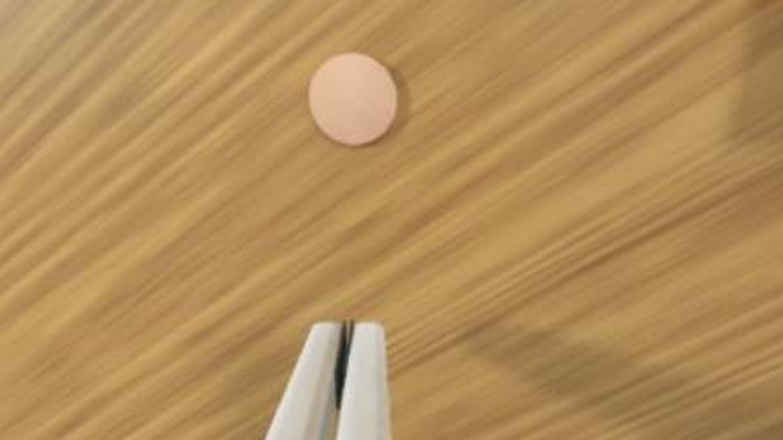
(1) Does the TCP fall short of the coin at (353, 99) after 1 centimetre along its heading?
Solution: Yep.
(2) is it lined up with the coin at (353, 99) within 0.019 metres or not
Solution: Nope.
